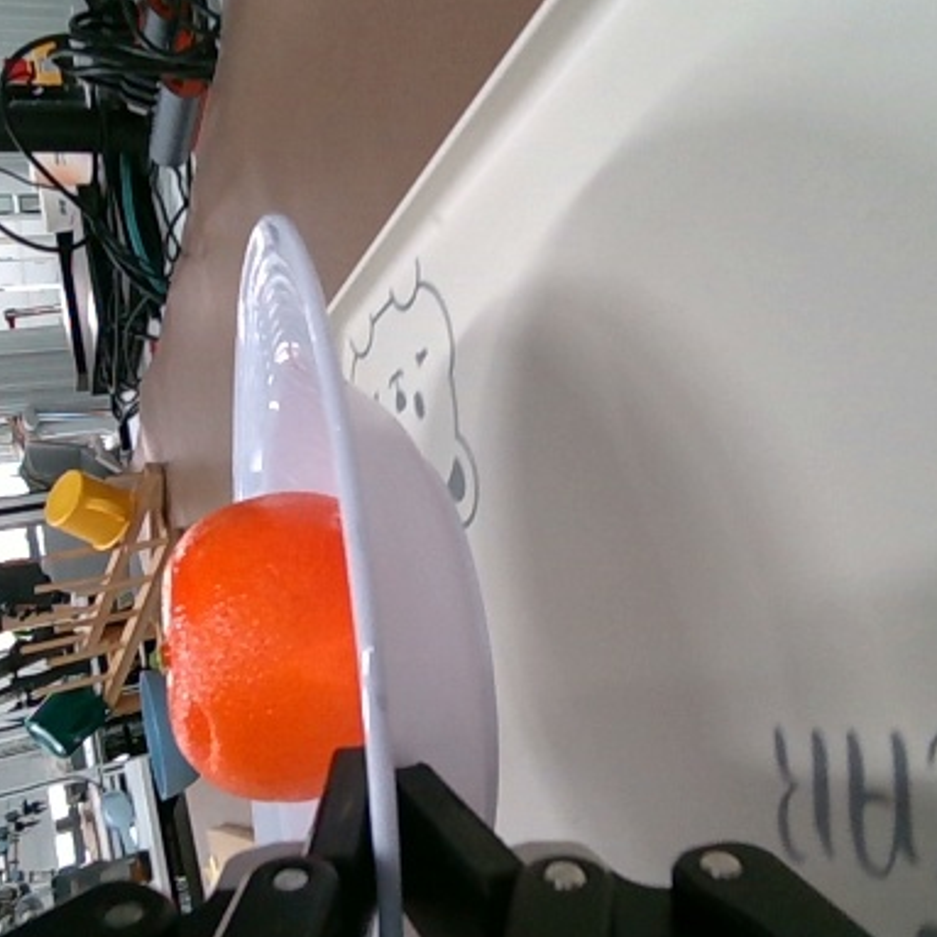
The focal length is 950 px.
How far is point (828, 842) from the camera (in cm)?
19.8
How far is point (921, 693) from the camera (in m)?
0.174
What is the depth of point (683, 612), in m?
0.233
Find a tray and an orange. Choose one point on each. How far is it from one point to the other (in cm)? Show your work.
Tray: pixel (894, 353), depth ≈ 17.0 cm
Orange: pixel (260, 642), depth ≈ 20.0 cm
Offset across the image ≈ 13.3 cm
Depth offset = 20.0 - 17.0 = 3.0 cm
Straight-line distance = sqrt(offset across the image^2 + depth offset^2) = sqrt(13.3^2 + 3.0^2) = 13.6 cm
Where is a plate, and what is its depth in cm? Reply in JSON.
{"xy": [419, 674], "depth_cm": 16.0}
